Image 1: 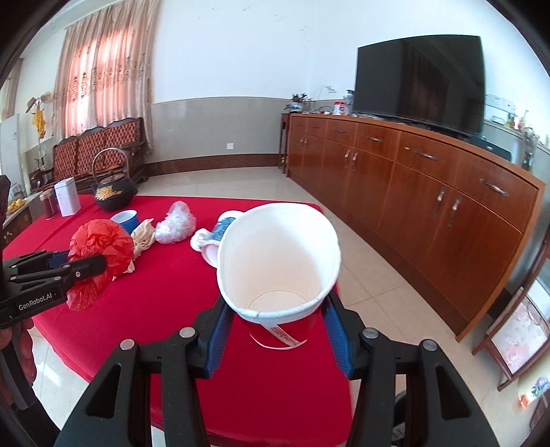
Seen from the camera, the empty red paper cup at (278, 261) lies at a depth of 5.4 in.
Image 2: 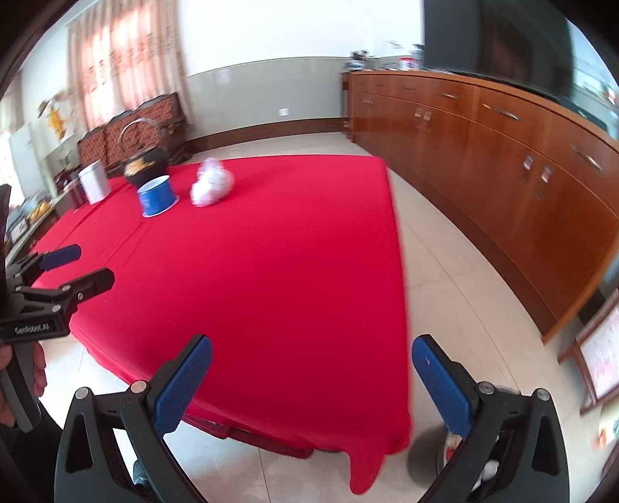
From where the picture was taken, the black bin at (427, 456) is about 15.4 in away.
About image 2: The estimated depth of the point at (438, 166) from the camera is 41.8 in.
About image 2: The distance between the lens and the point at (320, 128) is 96.6 in.
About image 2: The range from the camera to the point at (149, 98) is 65.7 in.
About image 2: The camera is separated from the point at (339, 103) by 89.3 in.
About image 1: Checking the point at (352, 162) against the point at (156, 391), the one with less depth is the point at (156, 391).
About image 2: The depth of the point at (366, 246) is 10.4 in.
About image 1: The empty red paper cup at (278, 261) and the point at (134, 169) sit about 97.0 in from each other.
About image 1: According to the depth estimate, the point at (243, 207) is 21.3 in from the camera.
